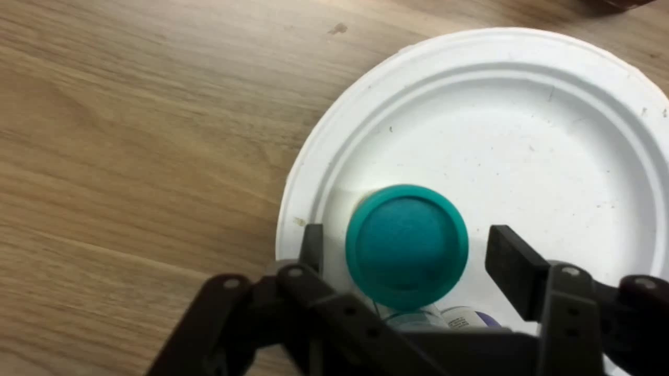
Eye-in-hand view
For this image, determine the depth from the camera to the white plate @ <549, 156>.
Approximately 8.1in.
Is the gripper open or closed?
The gripper is open.
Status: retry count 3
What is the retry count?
The retry count is 3.
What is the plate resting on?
A wood-grain surface.
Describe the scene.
A white plate sits on a brown wood-grain surface, with a round teal object over it. Two black gripper fingers reach in from the bottom, one on each side of the teal object. Part of something clear and labelled shows just below it.
